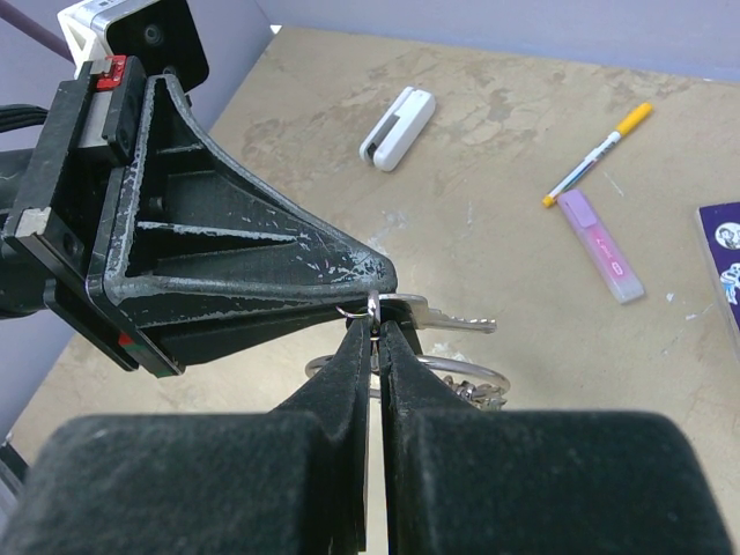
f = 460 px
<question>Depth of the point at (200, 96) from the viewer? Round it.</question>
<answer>That's 67 cm.</answer>
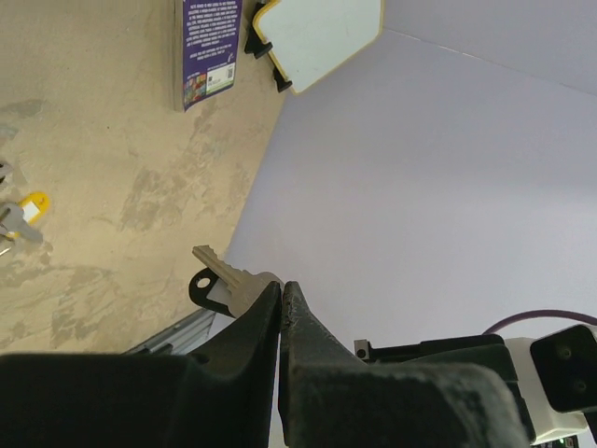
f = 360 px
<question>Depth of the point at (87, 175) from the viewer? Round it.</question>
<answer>That's 35 cm.</answer>
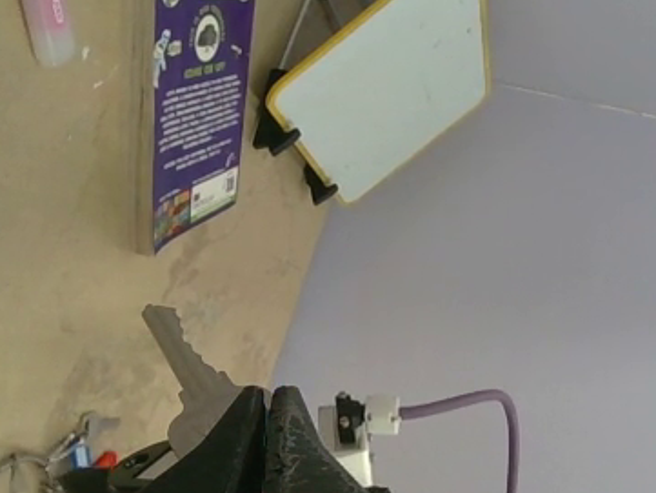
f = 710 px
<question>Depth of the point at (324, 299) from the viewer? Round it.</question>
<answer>That's 87 cm.</answer>
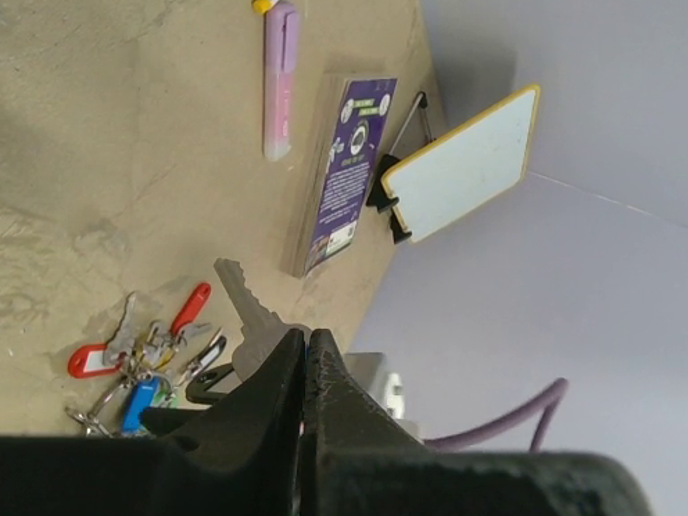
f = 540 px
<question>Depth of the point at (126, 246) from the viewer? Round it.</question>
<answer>That's 34 cm.</answer>
